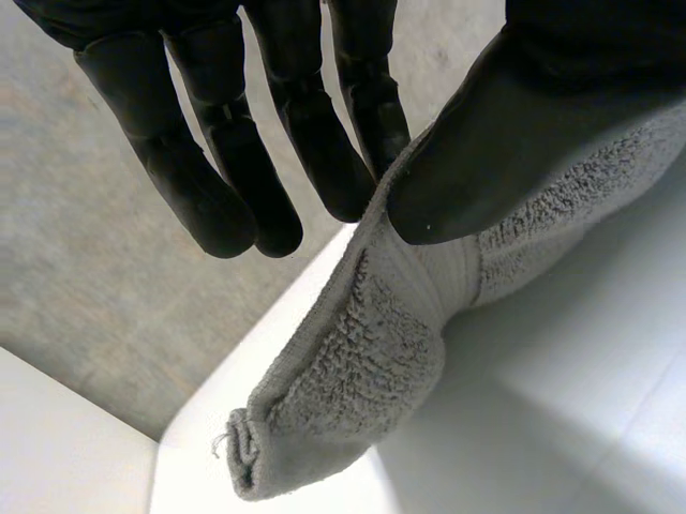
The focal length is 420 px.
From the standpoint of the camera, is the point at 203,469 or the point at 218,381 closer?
the point at 203,469

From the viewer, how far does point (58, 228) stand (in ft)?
1.863

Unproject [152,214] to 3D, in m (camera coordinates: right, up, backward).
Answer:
(-0.276, 0.066, -0.605)

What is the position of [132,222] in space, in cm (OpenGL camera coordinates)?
(-30.2, 5.5, -59.8)

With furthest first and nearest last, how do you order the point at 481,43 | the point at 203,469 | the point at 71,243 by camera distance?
the point at 481,43, the point at 71,243, the point at 203,469

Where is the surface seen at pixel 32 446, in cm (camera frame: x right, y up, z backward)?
(-34.1, -20.4, -45.7)

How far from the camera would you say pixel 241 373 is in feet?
1.931

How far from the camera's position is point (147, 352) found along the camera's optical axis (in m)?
0.631

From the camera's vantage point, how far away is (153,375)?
638mm

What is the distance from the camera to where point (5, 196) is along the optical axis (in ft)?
1.781

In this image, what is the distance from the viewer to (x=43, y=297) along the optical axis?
0.573 metres

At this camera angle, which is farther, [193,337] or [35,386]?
[193,337]

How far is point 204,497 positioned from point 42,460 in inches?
7.18

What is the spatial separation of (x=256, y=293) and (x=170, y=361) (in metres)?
0.165

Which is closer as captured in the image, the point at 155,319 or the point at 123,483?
the point at 123,483

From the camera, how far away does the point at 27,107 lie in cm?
53.7

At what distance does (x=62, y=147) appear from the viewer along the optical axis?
1.823 ft

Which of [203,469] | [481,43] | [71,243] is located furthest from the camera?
[481,43]

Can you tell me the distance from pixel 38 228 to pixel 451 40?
0.706 meters

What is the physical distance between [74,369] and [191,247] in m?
0.240

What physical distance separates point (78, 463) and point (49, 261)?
0.874 ft

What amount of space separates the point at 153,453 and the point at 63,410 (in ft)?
0.453

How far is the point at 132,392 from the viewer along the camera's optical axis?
0.631 m
